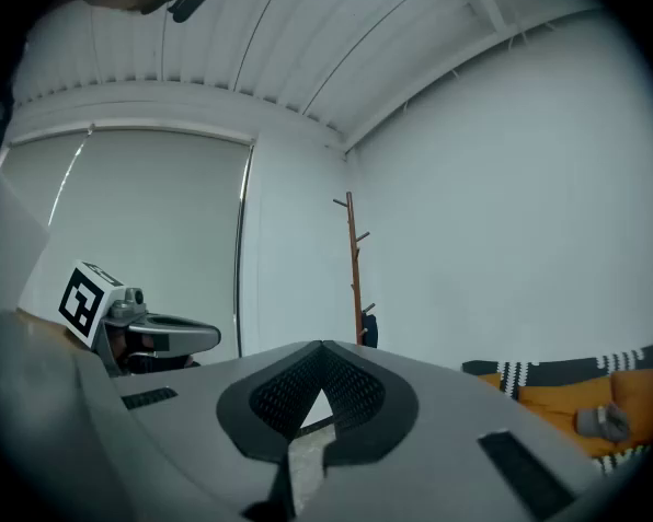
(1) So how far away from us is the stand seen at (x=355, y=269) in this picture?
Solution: roughly 83.1 cm
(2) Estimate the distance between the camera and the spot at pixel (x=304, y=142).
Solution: roughly 137.7 cm
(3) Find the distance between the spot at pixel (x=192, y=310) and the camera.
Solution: roughly 87.2 cm
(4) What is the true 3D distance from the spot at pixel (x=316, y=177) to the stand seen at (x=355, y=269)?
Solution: roughly 99.0 cm
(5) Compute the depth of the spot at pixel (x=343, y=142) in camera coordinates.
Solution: roughly 154.1 cm
